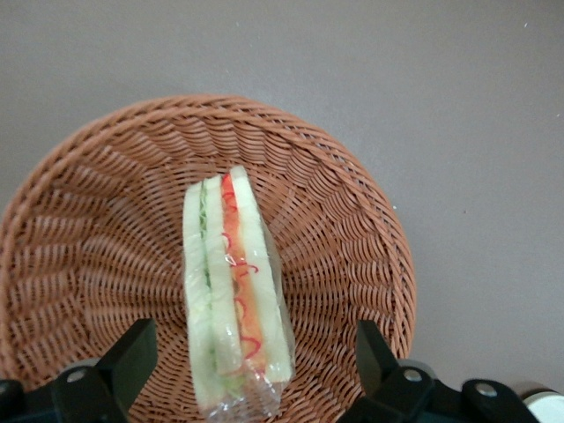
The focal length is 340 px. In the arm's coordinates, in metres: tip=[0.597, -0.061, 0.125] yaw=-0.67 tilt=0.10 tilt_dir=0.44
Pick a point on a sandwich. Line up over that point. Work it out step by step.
Sandwich: at (230, 300)
Spot straight below the gripper: (259, 318)
Error right in the image ≈ -0.015 m
Error up in the image ≈ 0.009 m
Image right, in the arm's axes = (cos(yaw), sin(yaw)) = (cos(-0.67), sin(-0.67)) = (0.784, -0.621)
Image up, in the arm's axes = (-sin(yaw), cos(yaw)) = (0.621, 0.784)
Move = error right × image right + error up × image up = -0.015 × (0.784, -0.621) + 0.009 × (0.621, 0.784) = (-0.006, 0.016) m
Target = tip + move = (0.597, -0.061) + (-0.006, 0.016) = (0.591, -0.045) m
Length of the move = √((-0.006)² + 0.016²) = 0.017 m
Lined up already (within 0.02 m)? 0.017 < 0.02, so yes
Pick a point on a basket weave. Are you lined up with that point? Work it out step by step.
Basket weave: at (98, 238)
Spot straight below the gripper: (259, 318)
Error right in the image ≈ -0.129 m
Error up in the image ≈ 0.029 m
Image right, in the arm's axes = (cos(yaw), sin(yaw)) = (cos(-0.67), sin(-0.67)) = (0.784, -0.621)
Image up, in the arm's axes = (-sin(yaw), cos(yaw)) = (0.621, 0.784)
Move = error right × image right + error up × image up = -0.129 × (0.784, -0.621) + 0.029 × (0.621, 0.784) = (-0.083, 0.103) m
Target = tip + move = (0.597, -0.061) + (-0.083, 0.103) = (0.514, 0.042) m
Length of the move = √((-0.083)² + 0.103²) = 0.132 m
Lined up (within 0.02 m)? 0.132 ≥ 0.02, so no
